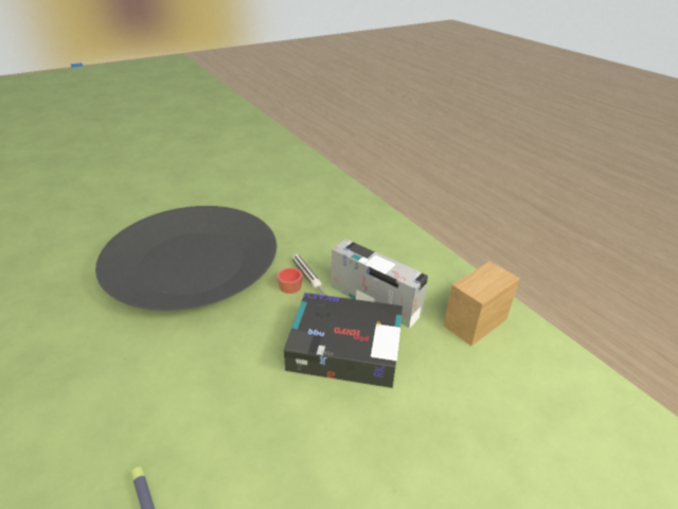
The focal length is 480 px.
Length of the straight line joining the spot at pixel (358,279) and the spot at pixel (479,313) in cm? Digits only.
16
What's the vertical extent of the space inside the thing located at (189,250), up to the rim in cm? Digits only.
2
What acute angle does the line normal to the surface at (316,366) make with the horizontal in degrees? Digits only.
0
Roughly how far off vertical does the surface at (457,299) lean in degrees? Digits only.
0
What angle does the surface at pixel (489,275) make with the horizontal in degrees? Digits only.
0
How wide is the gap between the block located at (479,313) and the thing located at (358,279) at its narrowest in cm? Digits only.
3
